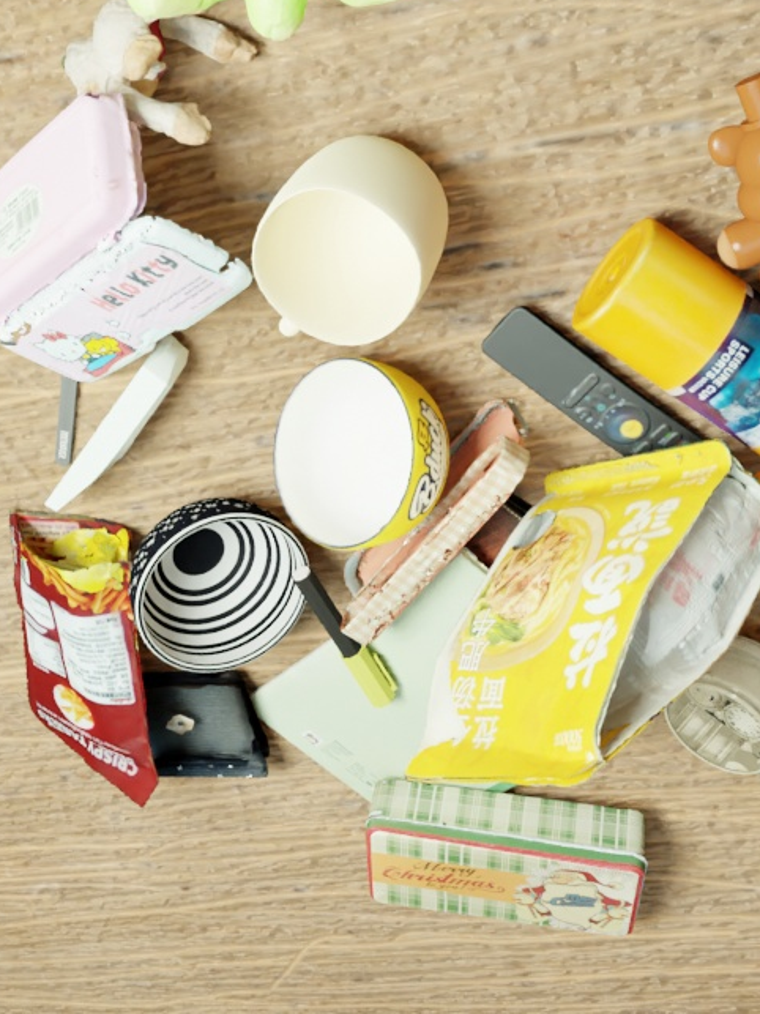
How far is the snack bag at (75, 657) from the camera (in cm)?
104.2
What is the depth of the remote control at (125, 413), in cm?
94.4
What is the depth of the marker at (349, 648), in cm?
98.4
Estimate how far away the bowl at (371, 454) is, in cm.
89.8
